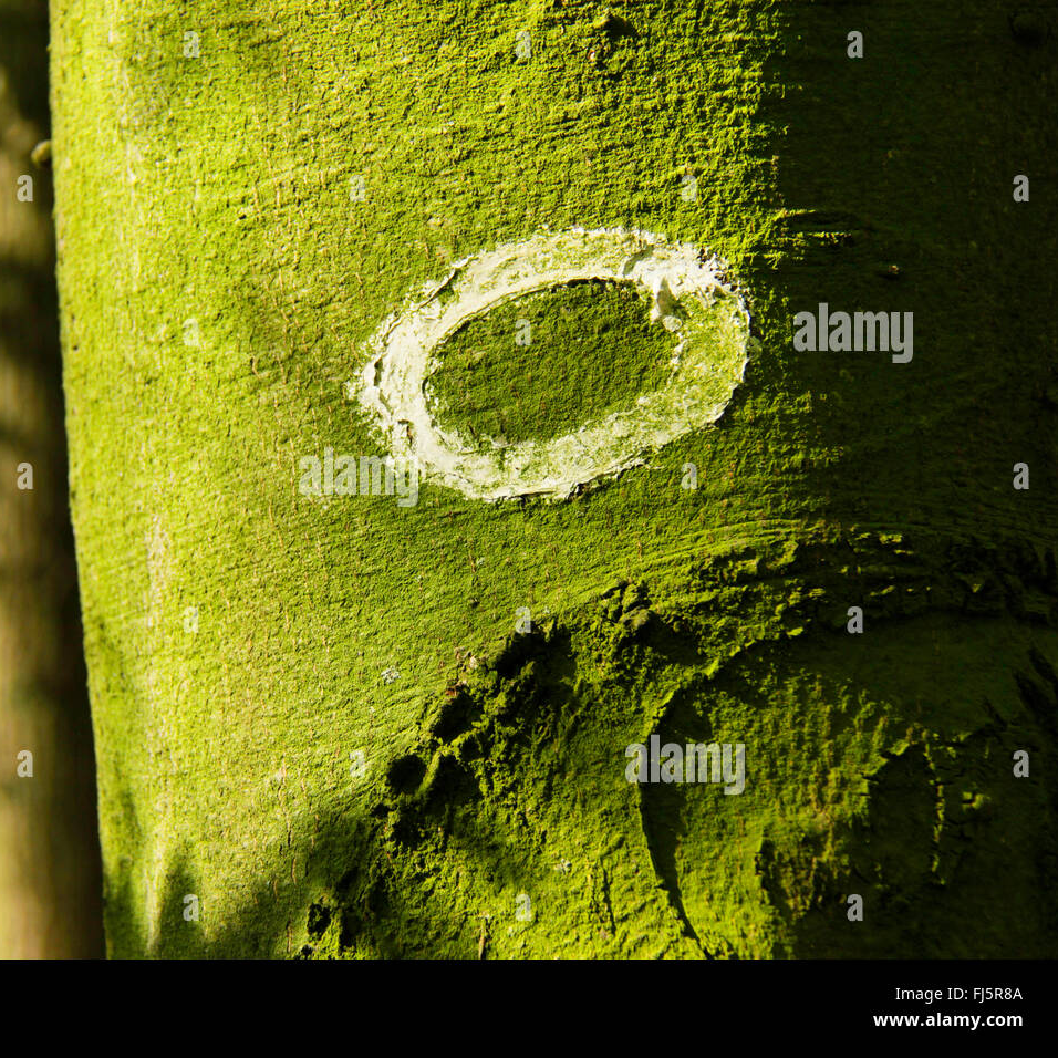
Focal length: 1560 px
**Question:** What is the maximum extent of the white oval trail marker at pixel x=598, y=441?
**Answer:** approx. 12.5 centimetres

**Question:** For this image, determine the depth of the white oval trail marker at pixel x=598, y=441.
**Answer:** approx. 49.1 centimetres

